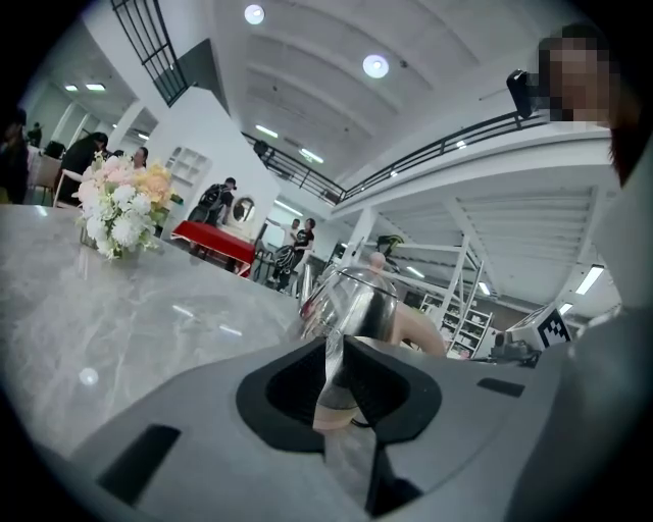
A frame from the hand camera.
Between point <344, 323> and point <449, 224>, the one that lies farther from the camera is point <449, 224>.
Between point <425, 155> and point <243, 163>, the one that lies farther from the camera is point <243, 163>.
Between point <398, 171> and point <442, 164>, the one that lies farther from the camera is point <398, 171>.
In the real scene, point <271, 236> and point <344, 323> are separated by 5.31 m, point to point.
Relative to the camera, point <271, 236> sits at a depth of 4.99 m.
